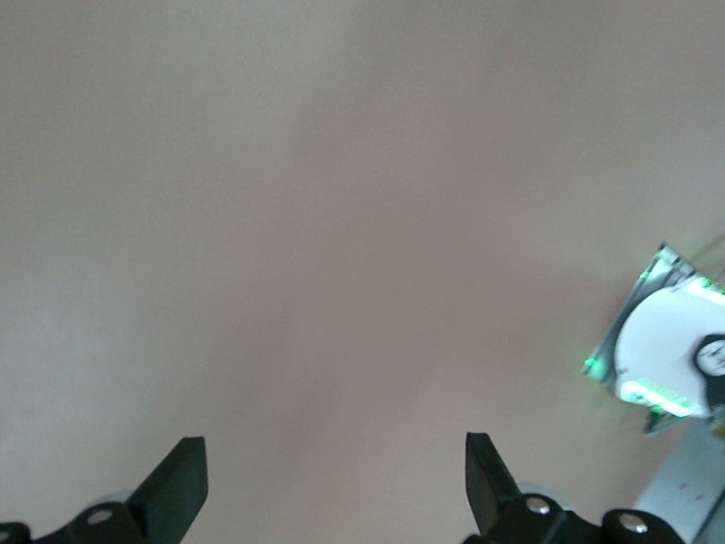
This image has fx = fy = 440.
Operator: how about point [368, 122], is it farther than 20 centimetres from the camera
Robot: yep
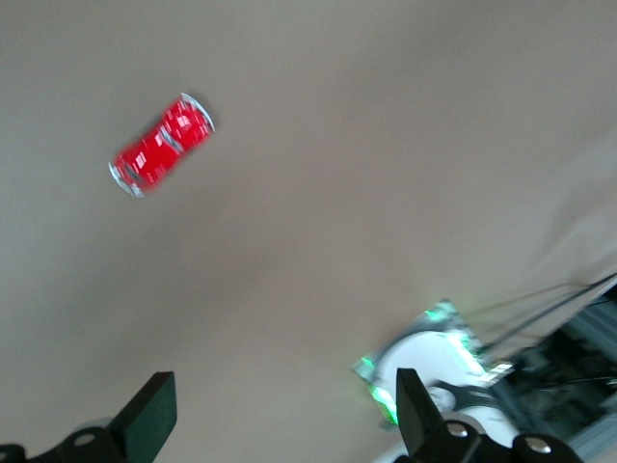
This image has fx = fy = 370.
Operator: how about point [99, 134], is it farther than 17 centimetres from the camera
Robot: yep
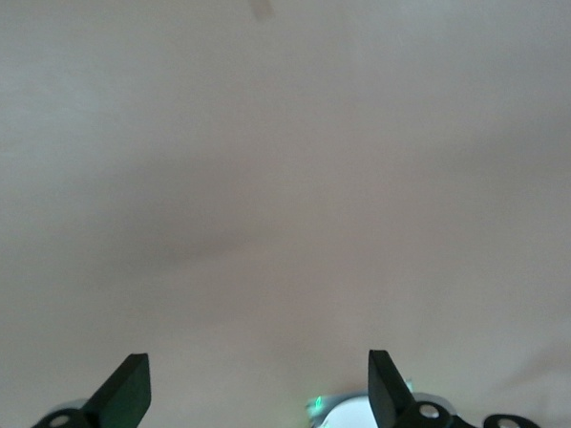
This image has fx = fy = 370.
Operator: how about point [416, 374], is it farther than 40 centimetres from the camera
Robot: yep
